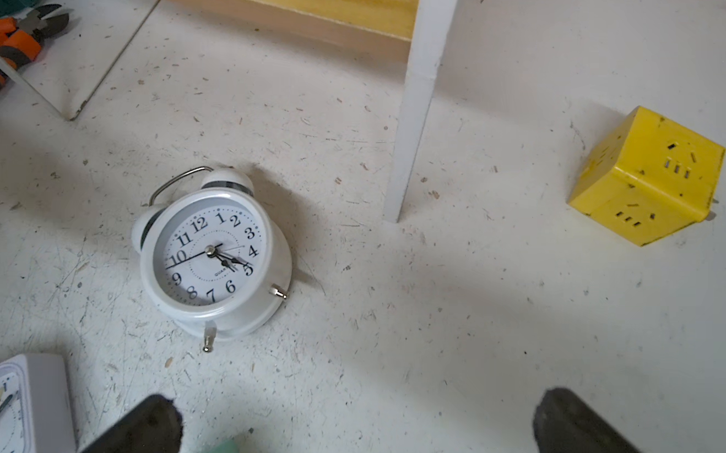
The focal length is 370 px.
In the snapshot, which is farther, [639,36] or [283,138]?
[639,36]

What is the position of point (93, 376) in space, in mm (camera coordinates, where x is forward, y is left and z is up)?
(240, 175, -90)

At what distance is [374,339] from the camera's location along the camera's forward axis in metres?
0.255

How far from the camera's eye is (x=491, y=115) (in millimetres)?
320

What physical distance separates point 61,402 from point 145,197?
134 mm

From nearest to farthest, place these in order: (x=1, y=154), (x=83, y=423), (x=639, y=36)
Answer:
(x=83, y=423), (x=1, y=154), (x=639, y=36)

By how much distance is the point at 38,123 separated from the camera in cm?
29.7

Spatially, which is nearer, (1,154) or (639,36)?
(1,154)

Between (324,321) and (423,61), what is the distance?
7.01 inches

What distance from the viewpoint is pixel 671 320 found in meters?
0.269

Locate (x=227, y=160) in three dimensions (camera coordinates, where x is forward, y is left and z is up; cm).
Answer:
(29.4, 11.0, 5.1)

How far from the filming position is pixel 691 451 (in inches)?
9.53

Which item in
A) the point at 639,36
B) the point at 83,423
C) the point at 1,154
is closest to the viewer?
the point at 83,423

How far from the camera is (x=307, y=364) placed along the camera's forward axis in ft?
0.813

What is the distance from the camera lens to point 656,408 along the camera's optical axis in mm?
249

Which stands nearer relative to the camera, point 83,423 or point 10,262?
point 83,423

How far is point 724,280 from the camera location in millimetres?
280

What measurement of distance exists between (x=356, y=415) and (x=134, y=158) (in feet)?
0.813

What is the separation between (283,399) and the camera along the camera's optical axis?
0.240 m

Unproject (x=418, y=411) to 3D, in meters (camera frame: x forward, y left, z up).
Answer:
(0.241, -0.035, -0.109)

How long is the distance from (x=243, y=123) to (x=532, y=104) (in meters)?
0.251

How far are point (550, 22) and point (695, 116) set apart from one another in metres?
0.149

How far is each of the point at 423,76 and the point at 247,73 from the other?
0.782 ft
